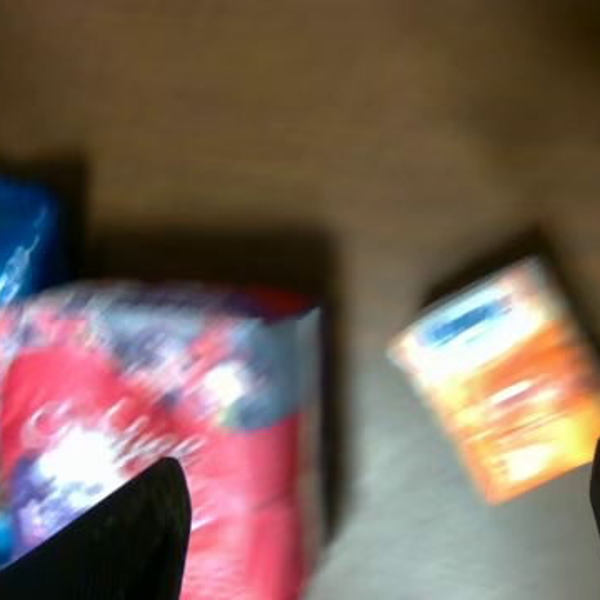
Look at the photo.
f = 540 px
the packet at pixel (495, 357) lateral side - Right
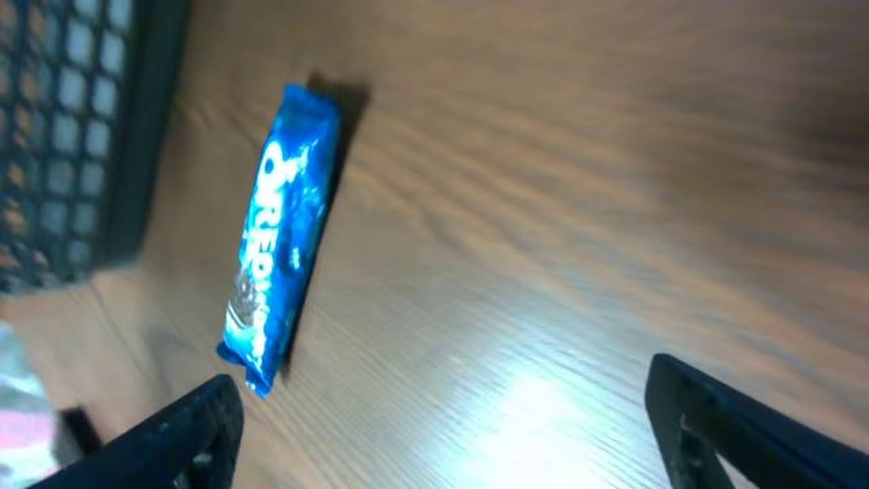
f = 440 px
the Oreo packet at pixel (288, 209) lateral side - Left
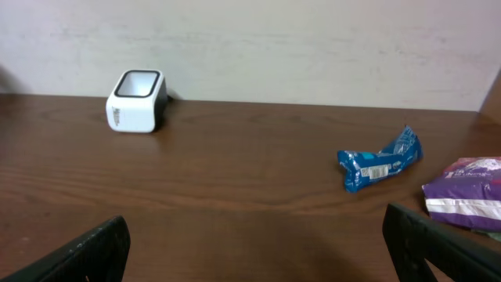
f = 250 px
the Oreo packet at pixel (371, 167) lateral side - Right
